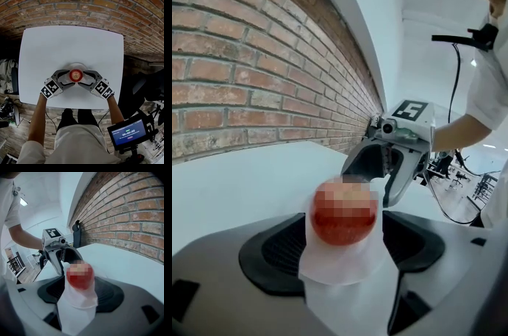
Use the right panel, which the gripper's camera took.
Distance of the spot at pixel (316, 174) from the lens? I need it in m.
approximately 0.287 metres
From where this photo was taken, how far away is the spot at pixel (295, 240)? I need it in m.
approximately 0.071 metres
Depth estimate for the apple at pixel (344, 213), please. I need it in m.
approximately 0.081 metres
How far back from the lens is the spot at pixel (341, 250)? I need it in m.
approximately 0.125 metres
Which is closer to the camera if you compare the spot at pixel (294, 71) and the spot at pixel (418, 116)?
the spot at pixel (418, 116)
